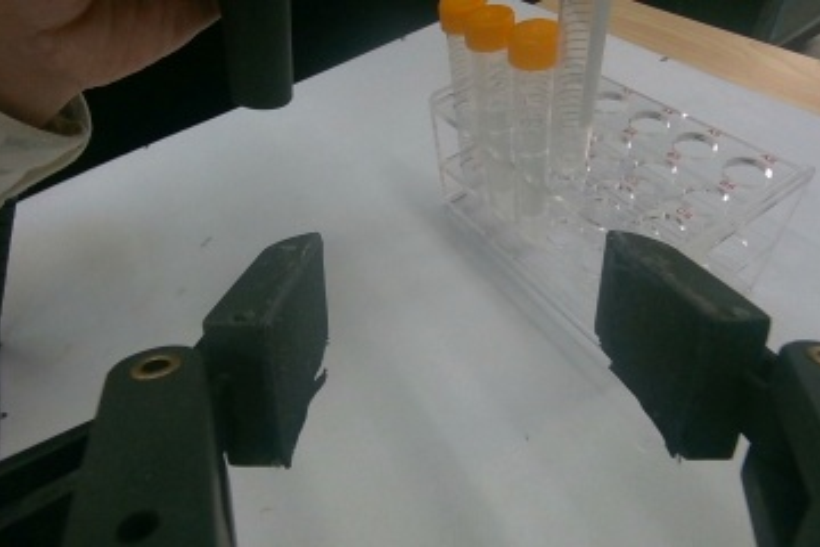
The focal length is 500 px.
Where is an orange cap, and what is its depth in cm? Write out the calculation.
Location: (493, 28)
Opposite edges: (465, 28), (511, 28)
Size in pixels = 511 − 465 = 46 px
Actual size ≈ 1.9 cm
Distance = focal length × actual size / size in pixels = 500 × 1.9 / 46 = 20.7 cm
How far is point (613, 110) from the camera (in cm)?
23.3
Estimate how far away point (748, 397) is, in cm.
7.3
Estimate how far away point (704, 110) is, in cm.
33.5
